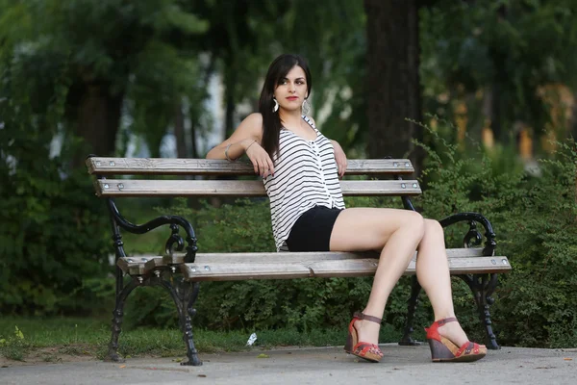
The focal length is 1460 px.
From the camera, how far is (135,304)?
10.8 metres

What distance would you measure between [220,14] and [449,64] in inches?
121

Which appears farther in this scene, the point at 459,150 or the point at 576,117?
the point at 576,117

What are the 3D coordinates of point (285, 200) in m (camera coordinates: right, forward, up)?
(-0.02, 7.70, -0.04)

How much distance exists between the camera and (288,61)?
7948 mm

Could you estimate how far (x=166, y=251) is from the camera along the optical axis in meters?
7.06

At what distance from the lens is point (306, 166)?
777 centimetres

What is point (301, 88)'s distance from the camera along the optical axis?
7.96 metres

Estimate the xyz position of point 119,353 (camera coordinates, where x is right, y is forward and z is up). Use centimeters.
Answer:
(-88, 764, -84)

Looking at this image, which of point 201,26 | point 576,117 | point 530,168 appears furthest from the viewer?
point 576,117

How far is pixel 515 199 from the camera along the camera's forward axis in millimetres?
10345

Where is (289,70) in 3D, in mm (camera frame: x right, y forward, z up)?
(8, 7921, 659)

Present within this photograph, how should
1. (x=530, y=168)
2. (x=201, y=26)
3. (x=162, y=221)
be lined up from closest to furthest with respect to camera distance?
(x=162, y=221)
(x=530, y=168)
(x=201, y=26)

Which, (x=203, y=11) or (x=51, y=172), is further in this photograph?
(x=203, y=11)

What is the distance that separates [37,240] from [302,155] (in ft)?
15.3

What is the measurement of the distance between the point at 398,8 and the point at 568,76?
13.1ft

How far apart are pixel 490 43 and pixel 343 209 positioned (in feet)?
34.2

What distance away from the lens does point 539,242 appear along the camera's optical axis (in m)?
9.06

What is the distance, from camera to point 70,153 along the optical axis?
1249 cm

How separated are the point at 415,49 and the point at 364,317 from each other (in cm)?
798

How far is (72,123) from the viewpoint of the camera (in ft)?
62.8

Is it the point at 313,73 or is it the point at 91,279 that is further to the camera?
the point at 313,73

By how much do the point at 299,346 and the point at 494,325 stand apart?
4.34 ft
